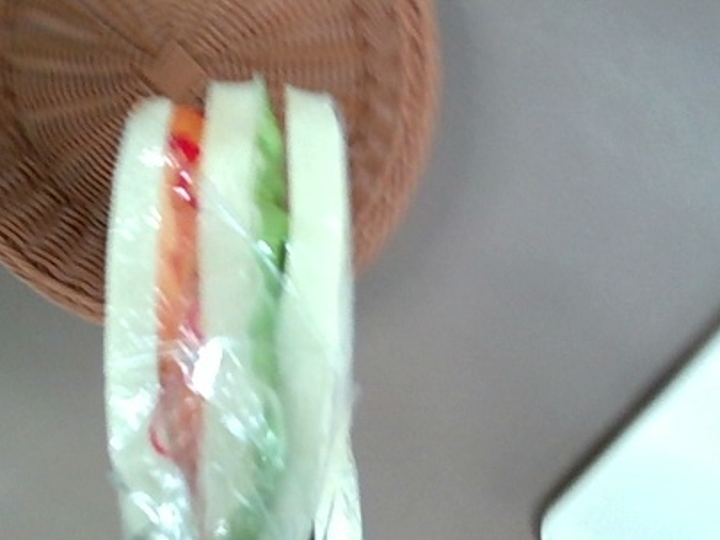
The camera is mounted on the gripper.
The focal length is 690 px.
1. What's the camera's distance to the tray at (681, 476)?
Approx. 45.3 cm
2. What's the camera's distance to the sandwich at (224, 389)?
Approx. 12.4 cm
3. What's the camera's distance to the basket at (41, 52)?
Approx. 39.8 cm
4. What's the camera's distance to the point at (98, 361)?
Approx. 47.1 cm
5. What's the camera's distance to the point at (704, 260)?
Approx. 41.3 cm
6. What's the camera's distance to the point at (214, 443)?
Approx. 12.1 cm
